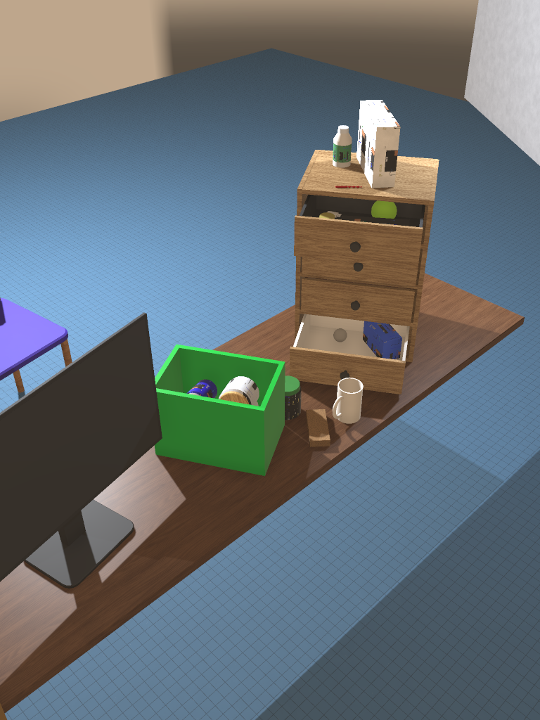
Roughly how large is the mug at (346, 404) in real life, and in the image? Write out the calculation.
True size ≈ 12.4 cm
Edge pixels: (345, 422), (349, 377)
Size in the image = √((349 − 345)² + (422 − 377)²) = 45 px
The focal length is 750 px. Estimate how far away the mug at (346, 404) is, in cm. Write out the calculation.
Distance = focal length × true size / size in the image = 750 × 12.4 / 45 = 206.7 cm
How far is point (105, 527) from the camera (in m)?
1.773
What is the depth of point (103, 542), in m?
1.738
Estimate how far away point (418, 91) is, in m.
6.398
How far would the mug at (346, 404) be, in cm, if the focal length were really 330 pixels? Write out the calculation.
Distance = focal length × true size / size in the image = 330 × 12.4 / 45 = 90.9 cm
